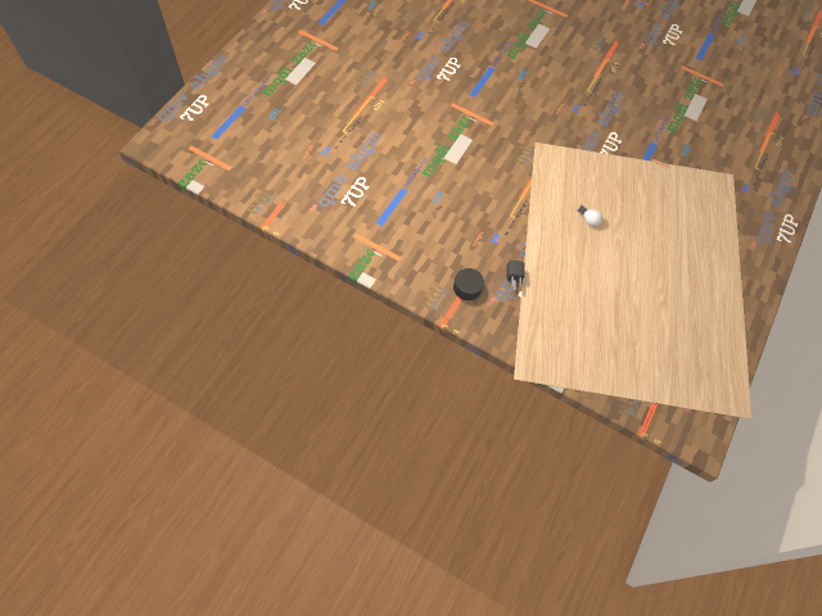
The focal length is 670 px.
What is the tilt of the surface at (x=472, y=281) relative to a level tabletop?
0°
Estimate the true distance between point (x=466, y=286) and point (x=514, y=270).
8.5 centimeters
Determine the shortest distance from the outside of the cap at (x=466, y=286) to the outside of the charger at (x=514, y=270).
4.2 centimeters
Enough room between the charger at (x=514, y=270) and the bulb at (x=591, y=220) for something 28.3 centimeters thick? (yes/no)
no
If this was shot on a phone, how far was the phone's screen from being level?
26°
